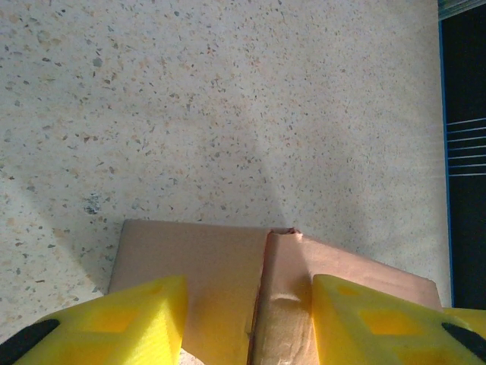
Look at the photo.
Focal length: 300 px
**Question:** Looking at the image, how far left or right of the fingertips is the cardboard at <238, 318>, in millimetres? A rough figure will do. Return JSON. Positive means right.
**Answer:** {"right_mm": -2}

